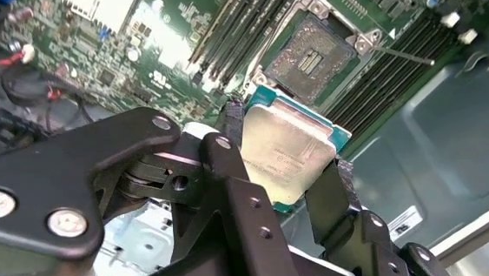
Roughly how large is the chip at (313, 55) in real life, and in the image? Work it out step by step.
Actual size ≈ 5.7 cm
Edge pixels: (286, 89), (333, 32)
Apparent size = √((333 − 286)² + (89 − 32)²) = 74 px
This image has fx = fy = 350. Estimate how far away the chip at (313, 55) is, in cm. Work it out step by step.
Depth = focal length × actual size ÷ apparent size = 350 × 5.7 ÷ 74 = 27.0 cm
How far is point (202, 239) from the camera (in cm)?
9.2
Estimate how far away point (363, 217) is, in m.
0.122
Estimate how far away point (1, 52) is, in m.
0.284
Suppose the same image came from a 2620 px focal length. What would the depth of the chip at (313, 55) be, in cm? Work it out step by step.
Depth = focal length × actual size ÷ apparent size = 2620 × 5.7 ÷ 74 = 201.8 cm
